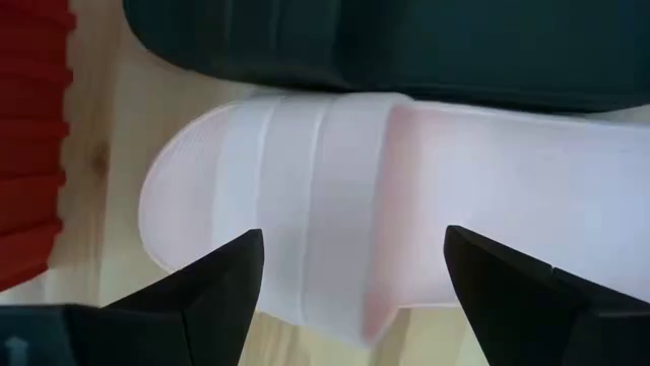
Operator: Estimate the distance that separates the surface at <295, 144> and the surface at <79, 27>. (in cm) Reply in plain English.
Robot: Estimated: 17.6 cm.
Operator: camera to the surface at <435, 226> distance pls
(in cm) Reply in plain English.
Robot: I'd say 14.6 cm.
Operator: what depth is the surface at <79, 27> at
(in cm) Reply in plain English.
Robot: Around 19.9 cm.
Operator: Estimate the camera's range to the surface at <120, 112>. (in cm) Reply in plain English.
Robot: Roughly 20.2 cm.
Operator: State how much farther from the camera the surface at <295, 144> is than the surface at <560, 295>. (in cm) Reply in plain English.
Robot: The surface at <295, 144> is 6.6 cm farther back.
Operator: How far does the surface at <379, 72> lie from the point of view of this shot? (in cm) Reply in plain English.
Robot: I'd estimate 14.4 cm.
